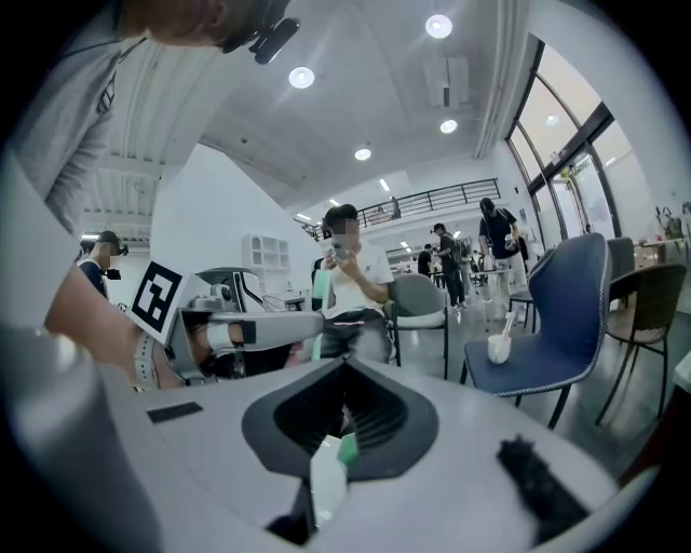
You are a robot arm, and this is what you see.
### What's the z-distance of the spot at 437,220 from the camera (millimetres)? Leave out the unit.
5045

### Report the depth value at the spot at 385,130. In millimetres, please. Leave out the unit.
4074

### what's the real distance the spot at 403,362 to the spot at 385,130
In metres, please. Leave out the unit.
6.131

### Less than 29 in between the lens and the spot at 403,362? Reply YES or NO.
NO

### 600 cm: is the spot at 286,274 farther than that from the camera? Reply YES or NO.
NO

